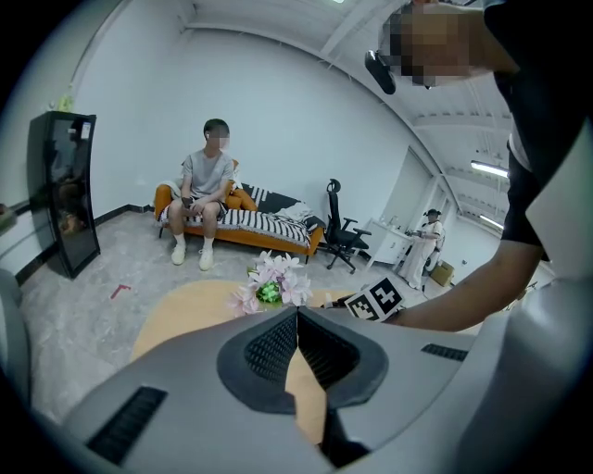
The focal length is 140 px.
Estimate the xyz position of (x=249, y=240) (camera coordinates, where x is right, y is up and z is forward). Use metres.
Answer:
(-0.431, -0.013, 1.312)

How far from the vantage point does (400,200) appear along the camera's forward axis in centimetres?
252.9

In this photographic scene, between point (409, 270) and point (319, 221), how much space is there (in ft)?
7.255

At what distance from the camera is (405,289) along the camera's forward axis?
6.546 feet

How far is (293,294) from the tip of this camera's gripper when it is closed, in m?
0.225

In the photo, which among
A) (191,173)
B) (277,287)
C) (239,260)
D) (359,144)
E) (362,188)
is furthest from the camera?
(362,188)

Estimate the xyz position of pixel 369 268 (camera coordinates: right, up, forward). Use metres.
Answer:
(1.308, -0.529, 2.272)

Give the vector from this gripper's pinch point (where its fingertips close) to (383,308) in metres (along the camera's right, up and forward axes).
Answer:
(0.146, -0.069, 0.097)

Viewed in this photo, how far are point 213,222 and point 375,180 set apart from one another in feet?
8.095

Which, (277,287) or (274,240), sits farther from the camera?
(274,240)

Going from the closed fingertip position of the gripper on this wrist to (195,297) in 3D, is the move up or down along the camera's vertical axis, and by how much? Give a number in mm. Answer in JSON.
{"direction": "down", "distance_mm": 131}

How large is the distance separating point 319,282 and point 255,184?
1429mm

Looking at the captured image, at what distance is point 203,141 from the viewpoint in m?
1.299

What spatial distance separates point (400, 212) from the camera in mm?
2684

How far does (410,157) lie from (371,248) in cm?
208.9

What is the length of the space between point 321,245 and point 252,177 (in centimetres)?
152.1

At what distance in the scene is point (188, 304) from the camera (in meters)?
0.336

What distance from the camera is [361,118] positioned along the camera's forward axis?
1.605 metres

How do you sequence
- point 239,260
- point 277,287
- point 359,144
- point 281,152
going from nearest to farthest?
point 277,287, point 239,260, point 281,152, point 359,144

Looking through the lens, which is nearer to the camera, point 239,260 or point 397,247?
point 239,260

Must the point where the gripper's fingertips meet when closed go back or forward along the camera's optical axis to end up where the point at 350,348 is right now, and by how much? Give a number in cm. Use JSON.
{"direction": "back", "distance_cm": 4.8}

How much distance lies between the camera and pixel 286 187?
1.834 metres

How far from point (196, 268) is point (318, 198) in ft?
5.727

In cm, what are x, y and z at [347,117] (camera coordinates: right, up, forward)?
(75.9, 174.3, 156.1)

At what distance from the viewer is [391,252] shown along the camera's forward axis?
2315 millimetres

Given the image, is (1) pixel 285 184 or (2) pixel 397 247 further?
(2) pixel 397 247

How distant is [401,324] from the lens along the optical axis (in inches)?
7.63
